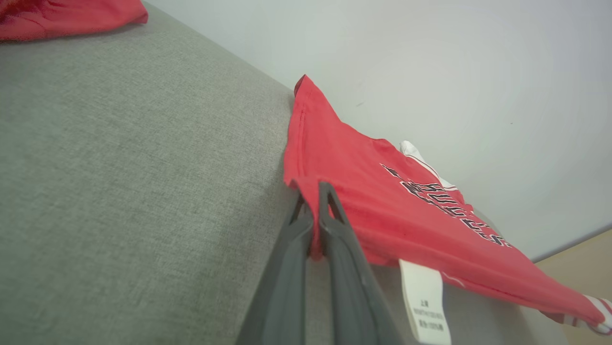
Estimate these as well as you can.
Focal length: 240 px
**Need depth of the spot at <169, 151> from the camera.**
The spot at <169, 151> is at a depth of 6.1in.

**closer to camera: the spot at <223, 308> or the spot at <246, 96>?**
The nearer to the camera, of the spot at <223, 308> and the spot at <246, 96>, is the spot at <223, 308>.

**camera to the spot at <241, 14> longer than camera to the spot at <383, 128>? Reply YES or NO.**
NO

